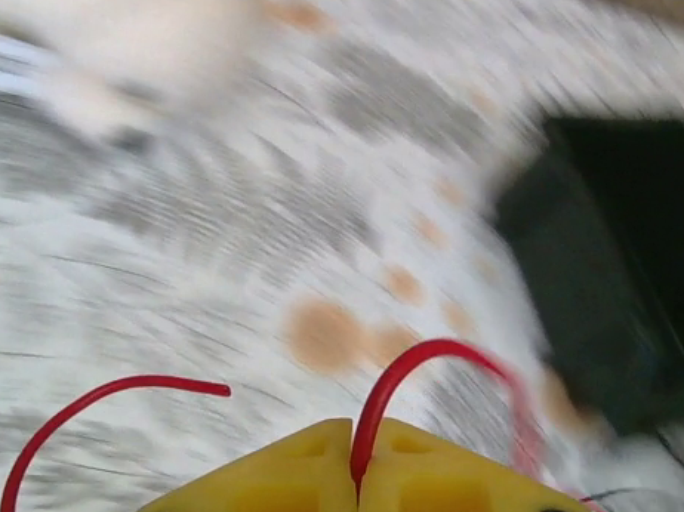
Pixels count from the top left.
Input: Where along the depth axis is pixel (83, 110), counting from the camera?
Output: About 27.8 centimeters
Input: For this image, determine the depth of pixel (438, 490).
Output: About 7.3 centimeters
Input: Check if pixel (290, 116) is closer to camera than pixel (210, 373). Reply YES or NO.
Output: NO
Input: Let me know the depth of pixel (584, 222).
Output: About 29.2 centimeters
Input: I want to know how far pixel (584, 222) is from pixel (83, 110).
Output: About 25.5 centimeters
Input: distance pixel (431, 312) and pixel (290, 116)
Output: About 15.1 centimeters
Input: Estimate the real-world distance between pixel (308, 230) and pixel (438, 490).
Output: About 26.1 centimeters
